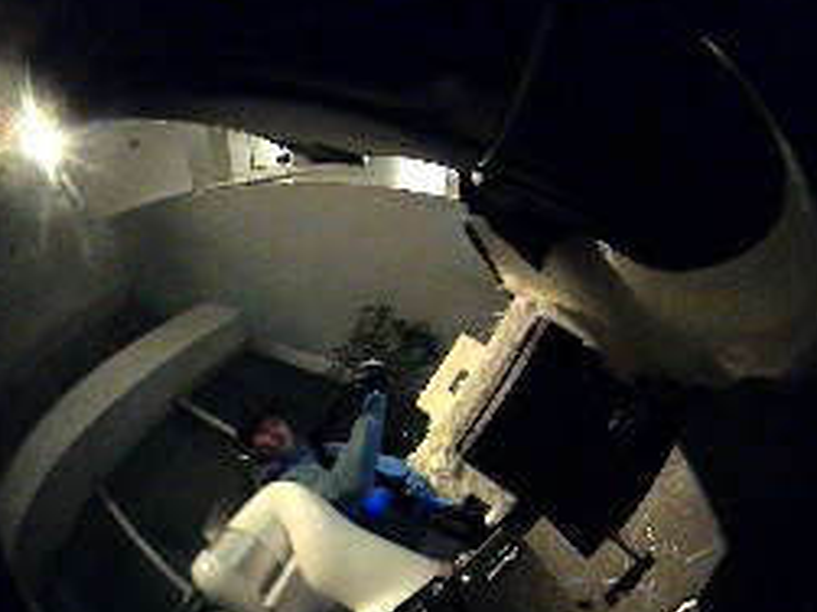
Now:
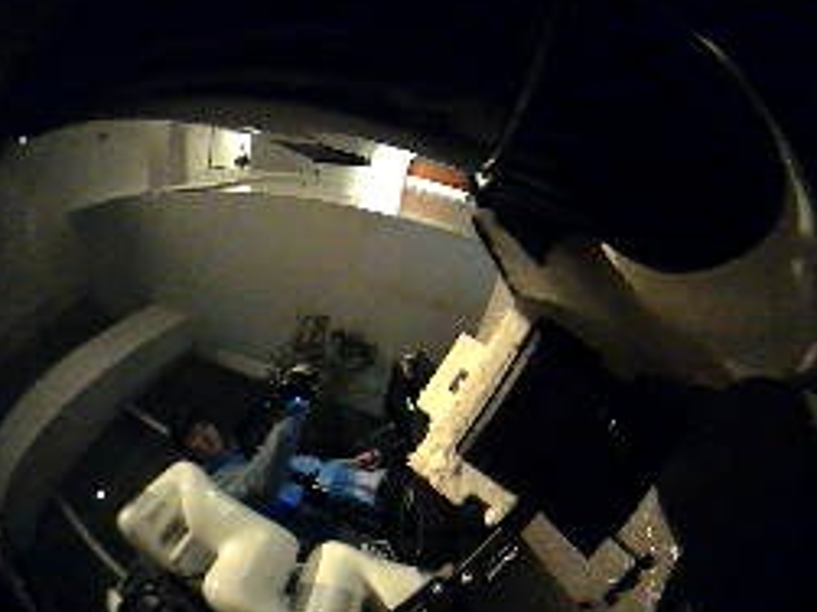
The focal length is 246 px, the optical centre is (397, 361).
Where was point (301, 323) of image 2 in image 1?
[361, 314]
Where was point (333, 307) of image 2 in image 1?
[392, 297]
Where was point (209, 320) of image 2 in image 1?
[263, 316]
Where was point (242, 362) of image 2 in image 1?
[300, 357]
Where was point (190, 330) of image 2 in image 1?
[243, 326]
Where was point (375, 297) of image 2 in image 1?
[438, 285]
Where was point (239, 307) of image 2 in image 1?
[294, 301]
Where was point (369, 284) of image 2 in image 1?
[431, 271]
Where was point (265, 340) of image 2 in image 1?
[322, 332]
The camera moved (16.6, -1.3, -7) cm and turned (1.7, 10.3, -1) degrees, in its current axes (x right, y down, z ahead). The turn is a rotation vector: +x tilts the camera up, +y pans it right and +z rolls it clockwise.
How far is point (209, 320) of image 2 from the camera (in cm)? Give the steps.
Match in image 1: (263, 316)
Lens distortion: too large to triangulate
Depth ~ 223.6 cm
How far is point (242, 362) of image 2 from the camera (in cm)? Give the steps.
Match in image 1: (300, 357)
Lens distortion: too large to triangulate
Depth ~ 251.6 cm
